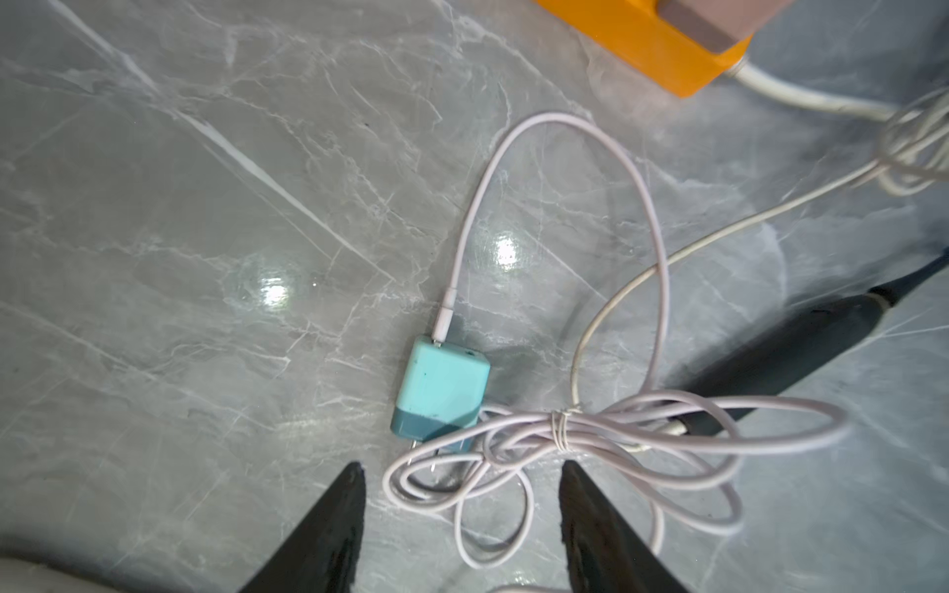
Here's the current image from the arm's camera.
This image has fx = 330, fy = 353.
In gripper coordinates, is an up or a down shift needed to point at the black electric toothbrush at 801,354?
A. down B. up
A.
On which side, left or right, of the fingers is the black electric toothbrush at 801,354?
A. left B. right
B.
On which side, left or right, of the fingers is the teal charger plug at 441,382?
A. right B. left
B.
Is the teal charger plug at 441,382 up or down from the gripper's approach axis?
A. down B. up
A.
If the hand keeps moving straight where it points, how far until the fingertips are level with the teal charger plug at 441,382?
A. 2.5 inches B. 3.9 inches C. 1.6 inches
A.
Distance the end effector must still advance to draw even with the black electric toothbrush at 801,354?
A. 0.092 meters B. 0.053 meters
A.
